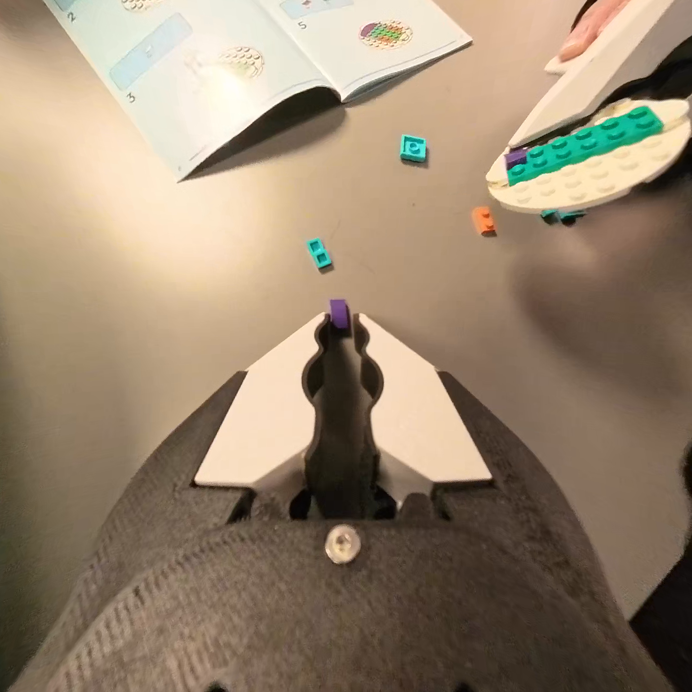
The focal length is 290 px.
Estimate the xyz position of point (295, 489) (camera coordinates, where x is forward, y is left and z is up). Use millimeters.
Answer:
(71, 12, -35)

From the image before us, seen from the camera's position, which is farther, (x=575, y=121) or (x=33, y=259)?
(x=33, y=259)

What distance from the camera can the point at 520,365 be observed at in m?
0.162

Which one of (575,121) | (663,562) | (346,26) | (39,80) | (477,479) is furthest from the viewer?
(346,26)

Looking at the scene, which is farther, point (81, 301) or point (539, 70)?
point (539, 70)

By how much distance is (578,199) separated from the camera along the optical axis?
0.351 feet

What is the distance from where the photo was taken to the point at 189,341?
0.475 feet

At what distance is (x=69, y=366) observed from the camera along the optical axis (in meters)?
0.135

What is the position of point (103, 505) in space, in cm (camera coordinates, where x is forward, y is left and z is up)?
(12.4, 10.3, -6.8)

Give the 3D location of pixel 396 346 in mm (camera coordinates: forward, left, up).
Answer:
(108, -19, 0)

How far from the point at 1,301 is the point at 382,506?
20.6 cm

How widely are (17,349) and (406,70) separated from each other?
28.6 cm

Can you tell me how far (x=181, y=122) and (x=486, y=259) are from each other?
0.196m

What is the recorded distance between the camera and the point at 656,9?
10.6 centimetres

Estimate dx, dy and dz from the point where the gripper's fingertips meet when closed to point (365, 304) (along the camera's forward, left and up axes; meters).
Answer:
(0.008, -0.011, 0.008)

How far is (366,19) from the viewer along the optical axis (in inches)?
8.34

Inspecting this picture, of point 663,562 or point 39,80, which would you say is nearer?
point 663,562

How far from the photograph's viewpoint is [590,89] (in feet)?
0.386

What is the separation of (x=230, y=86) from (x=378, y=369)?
0.187 m

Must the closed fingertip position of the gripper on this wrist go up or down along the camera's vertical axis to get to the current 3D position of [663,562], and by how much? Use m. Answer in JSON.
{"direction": "down", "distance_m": 0.123}

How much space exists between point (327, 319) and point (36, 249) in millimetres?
153

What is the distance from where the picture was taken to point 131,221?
0.513ft

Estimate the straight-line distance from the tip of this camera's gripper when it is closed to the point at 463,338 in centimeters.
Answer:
6.7

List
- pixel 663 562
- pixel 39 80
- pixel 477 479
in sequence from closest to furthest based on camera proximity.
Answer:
pixel 477 479 < pixel 663 562 < pixel 39 80

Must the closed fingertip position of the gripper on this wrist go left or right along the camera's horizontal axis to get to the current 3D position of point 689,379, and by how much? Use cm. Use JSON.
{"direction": "right", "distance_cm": 20.2}

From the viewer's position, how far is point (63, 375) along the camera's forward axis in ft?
0.440

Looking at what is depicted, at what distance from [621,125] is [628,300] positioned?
113 millimetres
